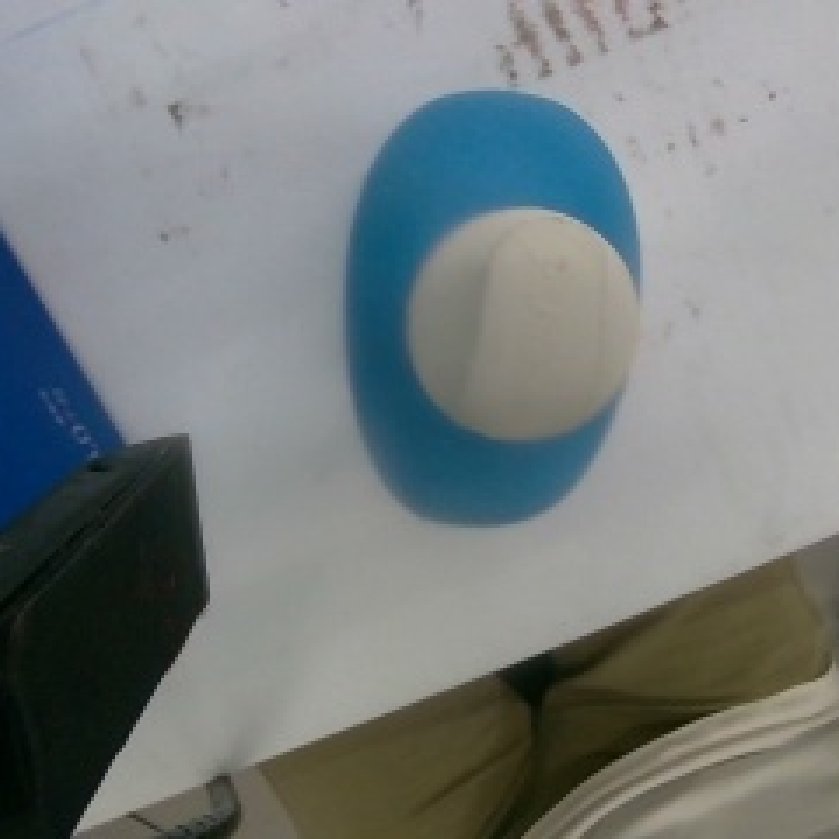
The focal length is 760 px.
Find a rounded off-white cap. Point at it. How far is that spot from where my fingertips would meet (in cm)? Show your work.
Where the fingertips would meet: at (522, 471), depth ~ 11.4 cm
Rounded off-white cap: at (522, 309), depth ~ 9.8 cm
Ahead = object depth - fingertip depth = 9.8 - 11.4 = -1.6 cm
Right of the fingertips ~ -0.1 cm
Down from the fingertips ~ -2.2 cm
Straight-line distance = sqrt(ahead**2 + right**2 + down**2) = sqrt((-1.6)**2 + (-0.1)**2 + (-2.2)**2) = 2.7 cm
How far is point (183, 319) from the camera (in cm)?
28.7
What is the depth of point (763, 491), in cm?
33.9
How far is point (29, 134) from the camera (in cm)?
26.4
